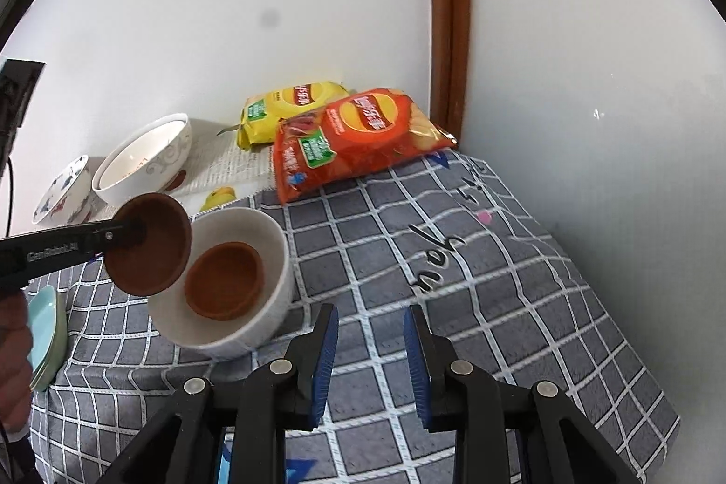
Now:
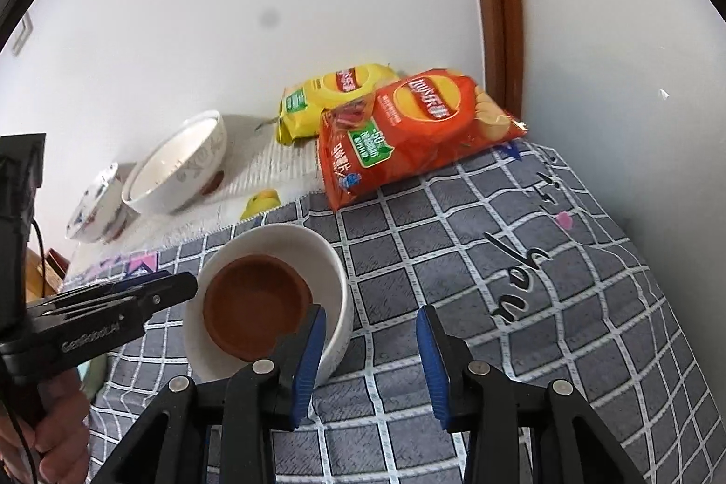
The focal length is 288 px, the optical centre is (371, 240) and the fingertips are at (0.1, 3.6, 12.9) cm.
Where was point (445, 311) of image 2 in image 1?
[372, 284]
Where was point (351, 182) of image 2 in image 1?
[298, 180]
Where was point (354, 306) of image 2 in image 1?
[294, 281]
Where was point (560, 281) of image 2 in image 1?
[474, 261]
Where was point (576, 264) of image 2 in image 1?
[490, 248]
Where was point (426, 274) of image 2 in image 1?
[357, 256]
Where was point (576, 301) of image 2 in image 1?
[489, 277]
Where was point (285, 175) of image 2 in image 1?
[241, 176]
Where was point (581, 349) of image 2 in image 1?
[496, 319]
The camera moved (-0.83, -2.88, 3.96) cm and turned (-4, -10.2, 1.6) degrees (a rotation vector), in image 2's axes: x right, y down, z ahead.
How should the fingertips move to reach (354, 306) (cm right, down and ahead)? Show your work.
In image 1: (294, 281)
Lens distortion: small
With the camera's turn undone = (294, 281) rotated by (4, 10.2, -1.6) degrees = (348, 261)
Shift in y = 261 - 306 = -45 px
Pixels from centre = 261 - 240 = 21 px
Depth = (focal length * move down - pixels from centre * move ahead) / shift = (288 * (-2.88) - 21 * 3.96) / (-45) = (-829.44 - 83.16) / (-45) = -912.6 / (-45) = 20.3 cm
Right of the camera = (x - centre x) * depth / focal length = (354 - 371) * 20.3 / 288 = -1.2 cm
Down from the camera = (y - centre y) * depth / focal length = (306 - 240) * 20.3 / 288 = 4.7 cm
From the fingertips = (right, down, depth) - fingertips = (-1.2, 4.7, 20.3) - (0.1, 3.6, 12.9) = (-1.3, 1.1, 7.4) cm
Between the fingers? no
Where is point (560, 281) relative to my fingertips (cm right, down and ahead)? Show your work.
In image 1: (474, 261)
Lens distortion: too large to triangulate
Depth by eye: about 16.3 cm
Right of the camera: about 12.9 cm
Down from the camera: about 2.8 cm
From the fingertips = (right, down, depth) - fingertips = (12.9, 2.8, 16.3) - (0.1, 3.6, 12.9) = (12.8, -0.8, 3.4) cm
Between the fingers? no
